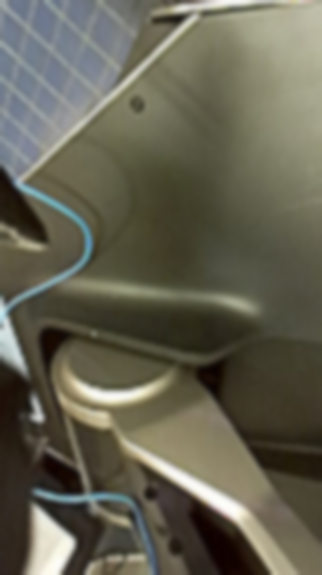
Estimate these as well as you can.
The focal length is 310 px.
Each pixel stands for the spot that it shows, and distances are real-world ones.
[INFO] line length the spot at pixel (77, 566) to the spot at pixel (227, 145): 1.240m
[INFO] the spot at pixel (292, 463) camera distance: 0.353m
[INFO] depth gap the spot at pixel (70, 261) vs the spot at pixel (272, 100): 0.099m
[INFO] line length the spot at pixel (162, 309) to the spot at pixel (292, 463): 0.257m
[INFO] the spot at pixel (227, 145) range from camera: 0.200m
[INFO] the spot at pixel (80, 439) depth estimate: 0.259m
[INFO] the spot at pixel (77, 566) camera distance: 0.934m
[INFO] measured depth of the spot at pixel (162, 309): 0.265m
